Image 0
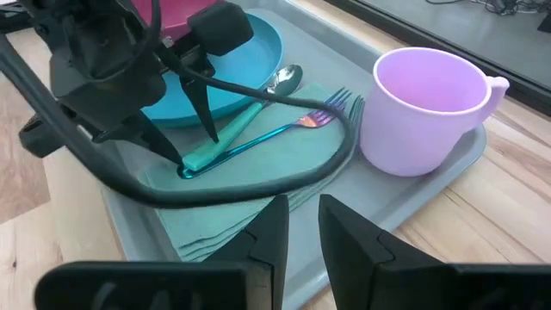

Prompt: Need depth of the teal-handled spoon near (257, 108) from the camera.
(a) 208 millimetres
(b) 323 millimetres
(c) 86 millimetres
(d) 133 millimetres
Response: (b)

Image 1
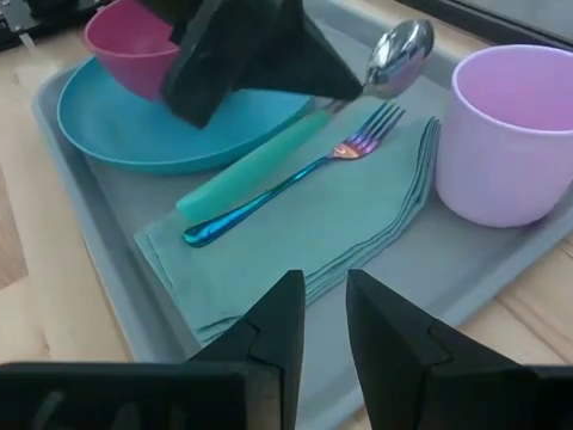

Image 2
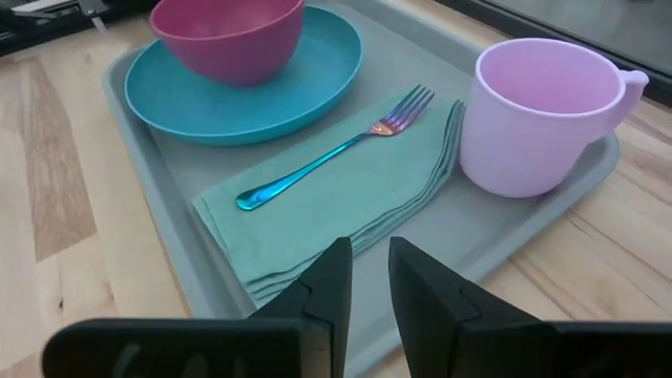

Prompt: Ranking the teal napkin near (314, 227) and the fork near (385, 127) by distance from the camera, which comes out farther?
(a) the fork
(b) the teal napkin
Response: (a)

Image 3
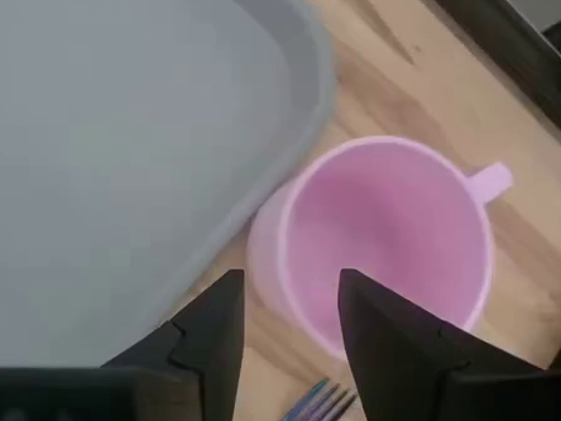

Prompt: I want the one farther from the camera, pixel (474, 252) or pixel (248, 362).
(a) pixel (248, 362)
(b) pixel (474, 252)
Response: (a)

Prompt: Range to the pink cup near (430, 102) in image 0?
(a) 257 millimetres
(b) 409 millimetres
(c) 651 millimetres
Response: (a)

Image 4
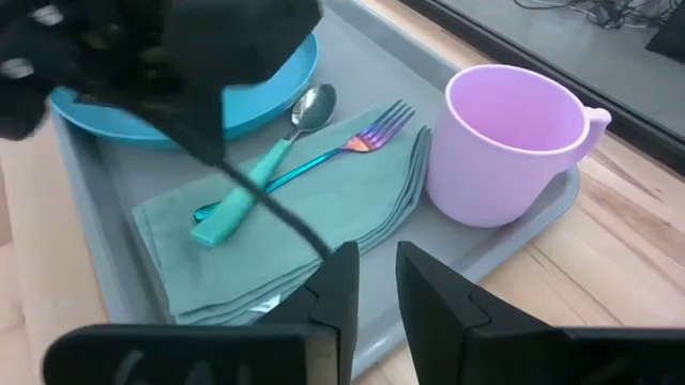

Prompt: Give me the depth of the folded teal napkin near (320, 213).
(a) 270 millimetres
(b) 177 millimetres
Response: (a)

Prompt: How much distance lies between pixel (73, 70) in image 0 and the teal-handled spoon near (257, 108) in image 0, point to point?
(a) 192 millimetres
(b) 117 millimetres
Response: (a)

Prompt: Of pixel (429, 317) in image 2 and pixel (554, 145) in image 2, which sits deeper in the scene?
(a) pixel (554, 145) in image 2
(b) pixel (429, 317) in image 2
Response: (a)

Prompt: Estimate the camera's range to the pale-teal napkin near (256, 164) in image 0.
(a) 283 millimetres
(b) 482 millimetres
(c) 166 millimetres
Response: (a)

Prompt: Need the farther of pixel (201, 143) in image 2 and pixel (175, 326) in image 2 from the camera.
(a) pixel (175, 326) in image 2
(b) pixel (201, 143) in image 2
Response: (b)

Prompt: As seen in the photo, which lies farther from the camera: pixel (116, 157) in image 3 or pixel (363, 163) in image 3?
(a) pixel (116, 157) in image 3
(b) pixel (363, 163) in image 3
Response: (a)

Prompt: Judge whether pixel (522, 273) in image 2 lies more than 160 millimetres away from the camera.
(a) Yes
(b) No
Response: (a)

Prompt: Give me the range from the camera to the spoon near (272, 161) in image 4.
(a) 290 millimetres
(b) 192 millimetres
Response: (a)

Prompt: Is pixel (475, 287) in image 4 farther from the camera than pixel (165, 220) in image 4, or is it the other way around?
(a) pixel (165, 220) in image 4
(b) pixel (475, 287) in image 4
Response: (a)

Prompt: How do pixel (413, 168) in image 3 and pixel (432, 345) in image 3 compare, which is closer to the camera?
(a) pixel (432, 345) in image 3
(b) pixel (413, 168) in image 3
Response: (a)

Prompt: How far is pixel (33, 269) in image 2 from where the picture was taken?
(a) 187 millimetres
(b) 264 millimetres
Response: (b)

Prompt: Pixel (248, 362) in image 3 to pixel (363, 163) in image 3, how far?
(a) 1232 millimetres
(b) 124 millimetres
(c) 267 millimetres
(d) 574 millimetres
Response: (b)

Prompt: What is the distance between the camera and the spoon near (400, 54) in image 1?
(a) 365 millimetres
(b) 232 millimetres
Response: (b)

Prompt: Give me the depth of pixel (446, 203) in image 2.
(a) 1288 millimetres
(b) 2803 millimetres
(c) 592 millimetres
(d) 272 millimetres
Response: (d)

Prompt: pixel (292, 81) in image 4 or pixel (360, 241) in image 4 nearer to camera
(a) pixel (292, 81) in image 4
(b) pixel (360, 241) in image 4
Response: (b)

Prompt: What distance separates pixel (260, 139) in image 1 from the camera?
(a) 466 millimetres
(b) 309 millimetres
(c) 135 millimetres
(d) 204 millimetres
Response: (b)

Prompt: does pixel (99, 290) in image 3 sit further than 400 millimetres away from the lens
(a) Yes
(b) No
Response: (b)

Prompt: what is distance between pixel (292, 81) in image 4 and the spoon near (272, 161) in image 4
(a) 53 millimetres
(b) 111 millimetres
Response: (b)

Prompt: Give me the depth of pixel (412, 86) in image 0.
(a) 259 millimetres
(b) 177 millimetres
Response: (a)

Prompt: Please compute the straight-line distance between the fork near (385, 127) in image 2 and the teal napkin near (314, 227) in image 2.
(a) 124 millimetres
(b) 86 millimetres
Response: (a)

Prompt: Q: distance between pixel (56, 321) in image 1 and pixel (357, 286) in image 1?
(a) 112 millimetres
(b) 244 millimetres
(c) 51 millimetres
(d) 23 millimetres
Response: (b)

